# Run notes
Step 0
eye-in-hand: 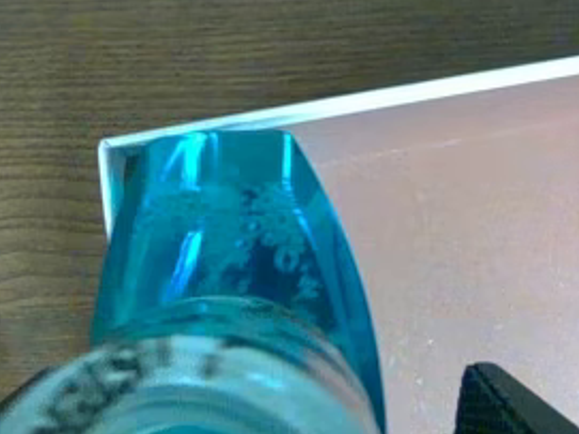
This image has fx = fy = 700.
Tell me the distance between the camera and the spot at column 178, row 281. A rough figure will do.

Roughly 9 centimetres.

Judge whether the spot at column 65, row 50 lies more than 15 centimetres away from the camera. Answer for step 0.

yep

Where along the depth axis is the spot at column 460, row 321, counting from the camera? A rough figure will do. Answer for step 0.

The depth is 22 centimetres.

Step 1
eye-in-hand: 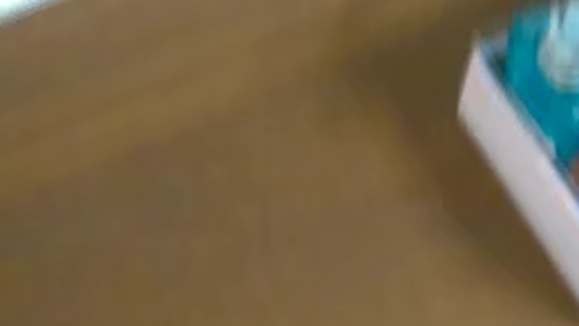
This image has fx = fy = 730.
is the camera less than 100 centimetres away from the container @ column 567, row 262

yep

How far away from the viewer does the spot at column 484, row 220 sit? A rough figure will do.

49 centimetres or so.

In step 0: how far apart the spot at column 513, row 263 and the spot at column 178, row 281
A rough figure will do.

About 16 centimetres, straight-line.

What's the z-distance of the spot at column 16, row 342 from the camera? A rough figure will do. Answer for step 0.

Estimated at 22 centimetres.

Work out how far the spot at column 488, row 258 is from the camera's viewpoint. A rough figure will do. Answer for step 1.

About 48 centimetres from the camera.

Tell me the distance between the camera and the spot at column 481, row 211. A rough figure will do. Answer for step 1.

I'd say 49 centimetres.

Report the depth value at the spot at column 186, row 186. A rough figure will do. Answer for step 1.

It's roughly 53 centimetres from the lens.

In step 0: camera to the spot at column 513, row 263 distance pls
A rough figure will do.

It's roughly 22 centimetres from the lens.

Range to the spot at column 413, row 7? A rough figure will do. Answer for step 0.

Close to 23 centimetres.

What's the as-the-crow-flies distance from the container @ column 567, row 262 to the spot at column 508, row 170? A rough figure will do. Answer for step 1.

Around 7 centimetres, point to point.

